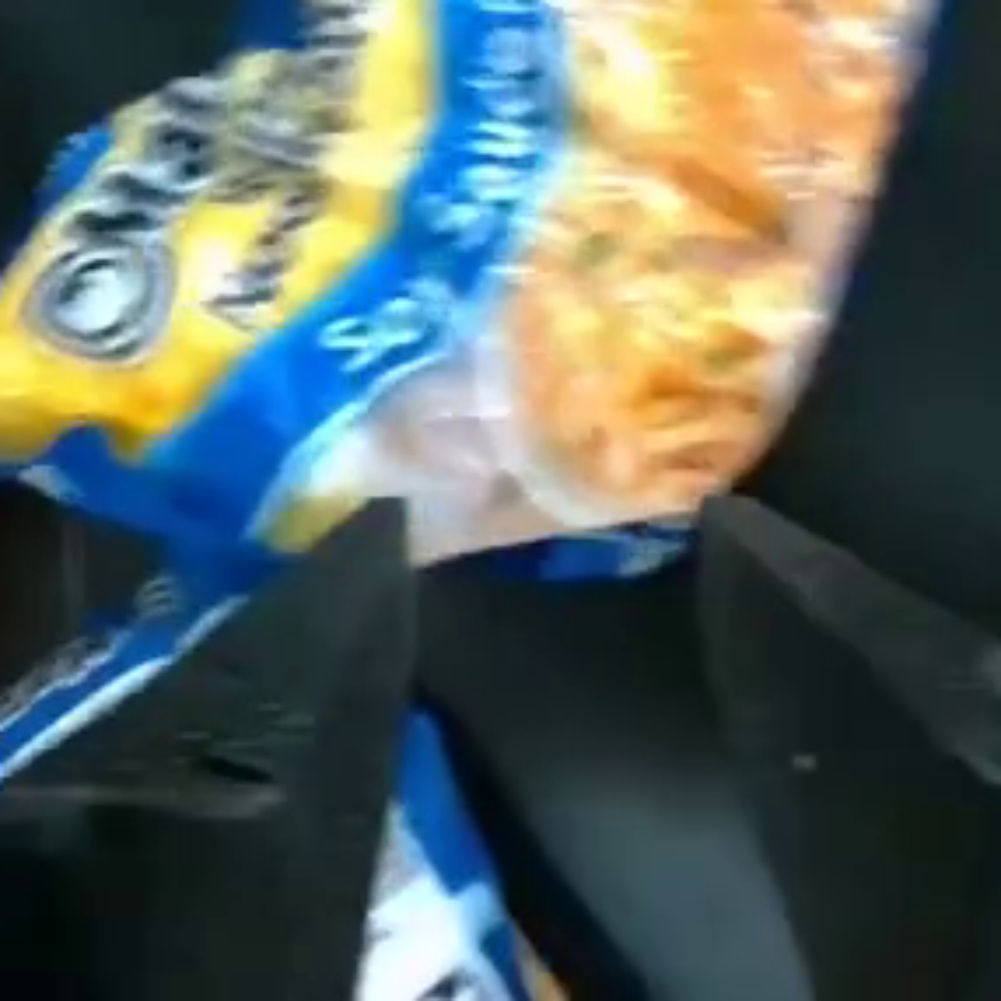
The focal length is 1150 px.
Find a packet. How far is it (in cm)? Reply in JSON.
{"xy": [428, 267], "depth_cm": 14.3}
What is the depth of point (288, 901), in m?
0.06
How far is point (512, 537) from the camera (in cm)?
13.8
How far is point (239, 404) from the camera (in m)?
0.15
